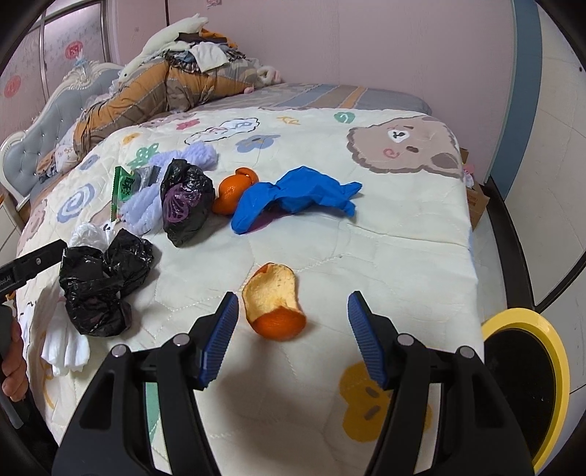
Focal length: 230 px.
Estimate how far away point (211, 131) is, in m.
0.465
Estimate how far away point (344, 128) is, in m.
0.365
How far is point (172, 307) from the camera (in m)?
0.155
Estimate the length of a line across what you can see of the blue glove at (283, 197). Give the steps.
True span ≈ 12.9 cm
Opposite edges: (237, 205), (362, 186)
Span in pixels = √((362 − 237)² + (205 − 186)²) = 126 px
